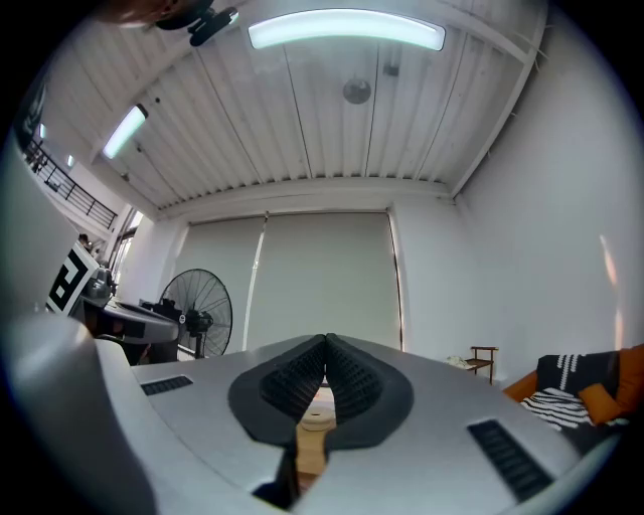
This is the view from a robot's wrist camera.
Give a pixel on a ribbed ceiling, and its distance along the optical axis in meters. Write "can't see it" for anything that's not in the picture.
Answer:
(x=301, y=132), 1.5 meters
